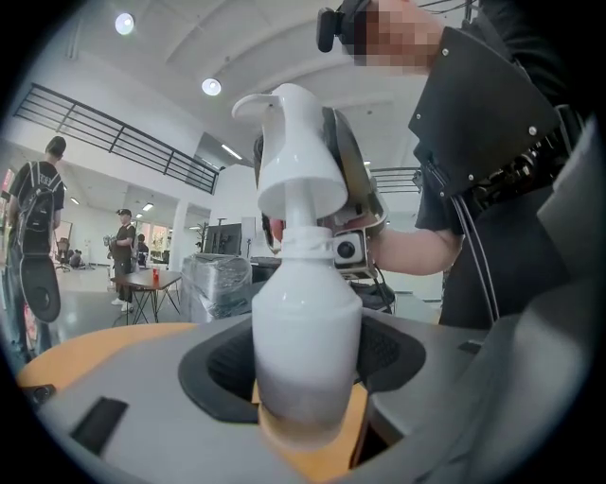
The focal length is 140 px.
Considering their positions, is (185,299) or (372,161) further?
(372,161)

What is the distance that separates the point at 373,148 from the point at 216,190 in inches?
327.40

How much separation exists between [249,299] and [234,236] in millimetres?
2842

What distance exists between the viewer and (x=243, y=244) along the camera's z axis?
11.374 feet

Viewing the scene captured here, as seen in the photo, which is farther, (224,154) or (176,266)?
(224,154)

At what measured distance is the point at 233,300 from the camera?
1.472 metres

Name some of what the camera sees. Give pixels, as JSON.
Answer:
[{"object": "spray bottle", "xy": [308, 325]}]

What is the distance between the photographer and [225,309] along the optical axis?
4.566 ft

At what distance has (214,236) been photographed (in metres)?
3.646

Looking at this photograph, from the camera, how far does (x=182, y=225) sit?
3987 millimetres

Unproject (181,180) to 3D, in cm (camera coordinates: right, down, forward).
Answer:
(-420.5, -204.3, 389.7)

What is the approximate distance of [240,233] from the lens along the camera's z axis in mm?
3491

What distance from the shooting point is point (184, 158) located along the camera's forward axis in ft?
12.822

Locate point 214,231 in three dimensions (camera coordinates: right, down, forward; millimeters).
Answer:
(-2496, -207, 3707)

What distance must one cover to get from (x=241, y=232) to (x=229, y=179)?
269.9 centimetres

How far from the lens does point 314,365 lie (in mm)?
79

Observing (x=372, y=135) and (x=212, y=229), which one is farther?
(x=372, y=135)

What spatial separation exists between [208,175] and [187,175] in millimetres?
850
